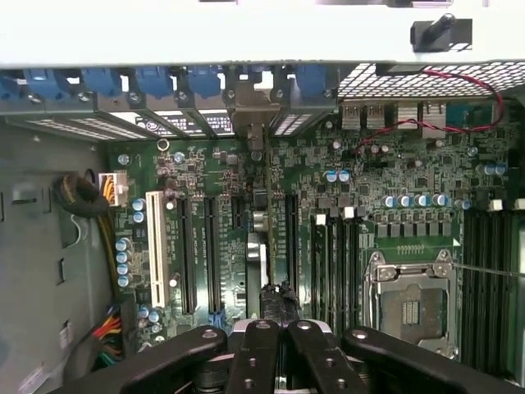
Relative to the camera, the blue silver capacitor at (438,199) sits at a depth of 24.7cm.
